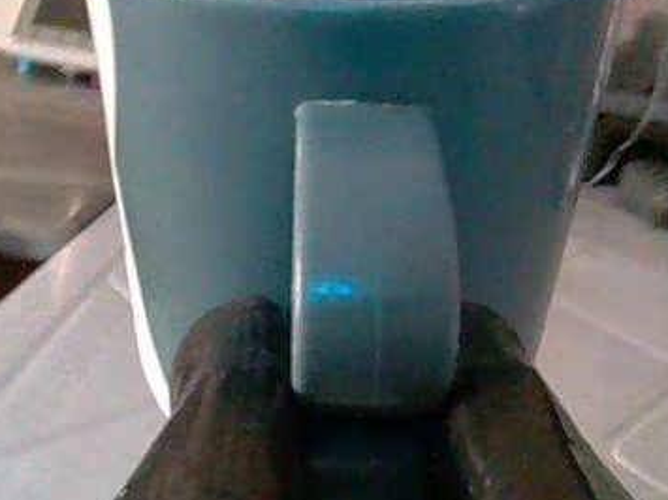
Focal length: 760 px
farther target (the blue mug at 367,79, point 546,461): The blue mug at 367,79
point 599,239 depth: 525 mm
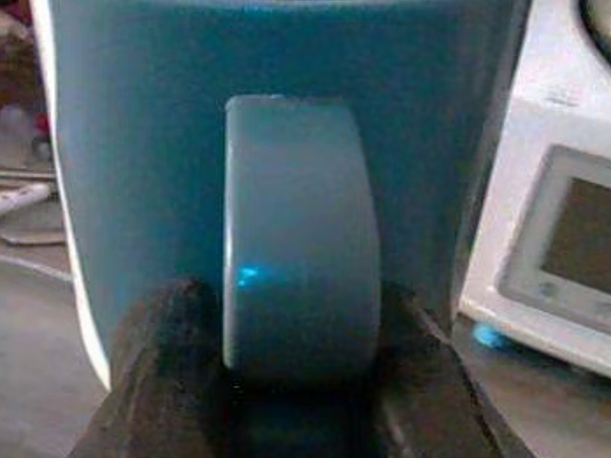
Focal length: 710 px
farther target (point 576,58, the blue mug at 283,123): Point 576,58
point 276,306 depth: 68 mm
